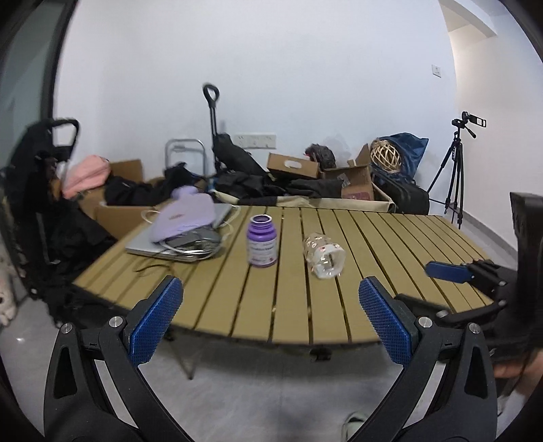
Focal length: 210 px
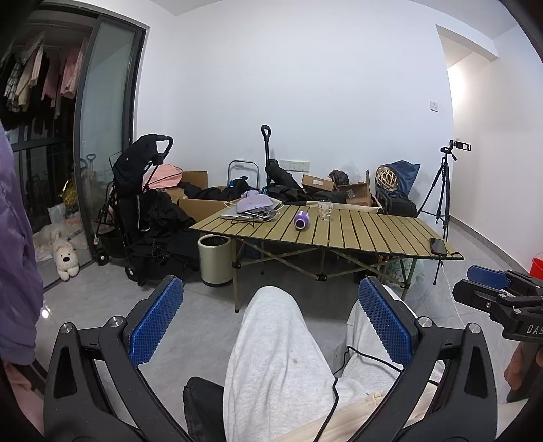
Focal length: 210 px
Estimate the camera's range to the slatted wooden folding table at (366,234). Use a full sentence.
The camera is separated from the slatted wooden folding table at (366,234) by 81.4 centimetres.

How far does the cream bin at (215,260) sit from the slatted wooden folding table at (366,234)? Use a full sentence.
A string stretched from the slatted wooden folding table at (366,234) to the cream bin at (215,260) would measure 82.7 centimetres.

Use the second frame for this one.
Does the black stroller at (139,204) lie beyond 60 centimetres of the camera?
yes

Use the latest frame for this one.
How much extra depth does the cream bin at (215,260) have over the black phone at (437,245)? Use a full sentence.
The depth offset of the cream bin at (215,260) relative to the black phone at (437,245) is 52.4 centimetres.

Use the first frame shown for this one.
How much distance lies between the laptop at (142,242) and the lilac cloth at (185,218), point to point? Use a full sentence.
The segment joining the laptop at (142,242) and the lilac cloth at (185,218) has a length of 13.4 centimetres.

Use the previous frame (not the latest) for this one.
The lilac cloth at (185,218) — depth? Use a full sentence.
The lilac cloth at (185,218) has a depth from the camera of 50.9 centimetres.

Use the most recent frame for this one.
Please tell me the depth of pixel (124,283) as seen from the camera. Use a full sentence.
The image puts pixel (124,283) at a depth of 112.0 centimetres.

